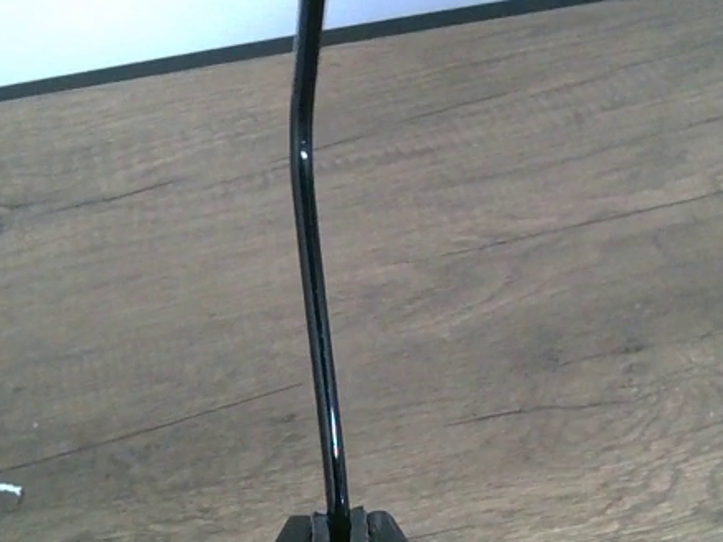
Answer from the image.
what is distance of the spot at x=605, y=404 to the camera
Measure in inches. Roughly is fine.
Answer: 12 inches
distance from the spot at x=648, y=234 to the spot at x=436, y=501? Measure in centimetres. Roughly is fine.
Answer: 19 centimetres
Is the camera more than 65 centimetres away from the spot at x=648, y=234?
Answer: no
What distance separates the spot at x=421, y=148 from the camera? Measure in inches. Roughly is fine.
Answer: 15 inches
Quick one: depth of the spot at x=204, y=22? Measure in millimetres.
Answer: 424 millimetres
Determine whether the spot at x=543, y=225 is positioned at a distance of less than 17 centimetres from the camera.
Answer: no
